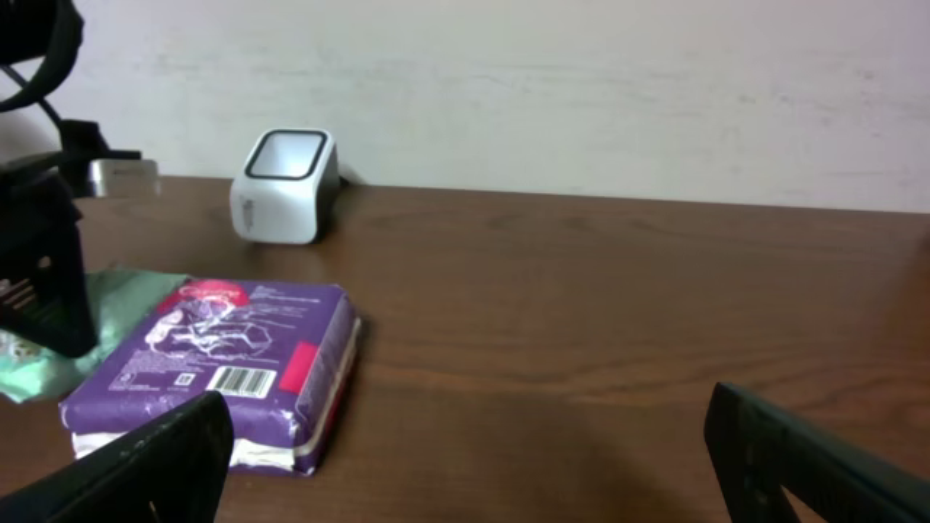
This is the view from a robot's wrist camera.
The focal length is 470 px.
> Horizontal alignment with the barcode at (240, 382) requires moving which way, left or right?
left
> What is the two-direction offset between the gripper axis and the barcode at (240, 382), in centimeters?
11.4 centimeters to the left, then 8.7 centimeters down
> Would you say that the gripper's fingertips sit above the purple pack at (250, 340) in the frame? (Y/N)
N
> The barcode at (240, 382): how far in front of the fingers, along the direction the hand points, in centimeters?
12.1 centimeters
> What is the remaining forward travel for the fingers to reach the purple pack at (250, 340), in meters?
0.152 meters
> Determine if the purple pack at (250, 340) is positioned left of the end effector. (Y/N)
Y
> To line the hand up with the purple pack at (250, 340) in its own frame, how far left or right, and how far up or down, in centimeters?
12.1 centimeters to the left, then 8.2 centimeters down
